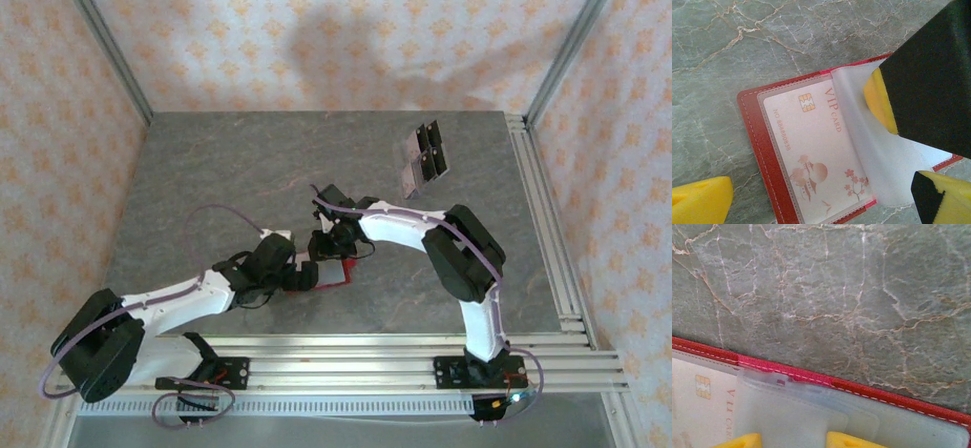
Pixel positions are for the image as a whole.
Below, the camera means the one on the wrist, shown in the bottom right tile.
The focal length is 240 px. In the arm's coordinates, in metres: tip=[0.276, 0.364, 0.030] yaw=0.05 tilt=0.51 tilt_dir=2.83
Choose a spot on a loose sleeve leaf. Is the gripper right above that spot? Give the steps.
Loose sleeve leaf: at (796, 422)
Where the gripper would land: (795, 439)
Error right in the image ≈ 0.000 m
Error up in the image ≈ 0.007 m
Image right, in the arm's axes = (cos(yaw), sin(yaw)) = (cos(0.05), sin(0.05)) = (0.999, 0.050)
Image up, in the arm's axes = (-sin(yaw), cos(yaw)) = (-0.050, 0.999)
Move = error right × image right + error up × image up = 0.000 × (0.999, 0.050) + 0.007 × (-0.050, 0.999) = (0.000, 0.007) m
Target = tip + move = (0.276, 0.364) + (0.000, 0.007) = (0.276, 0.371) m
Distance to move = √(0.000² + 0.007²) = 0.007 m
Lined up (within 0.02 m)? 0.007 < 0.02, so yes
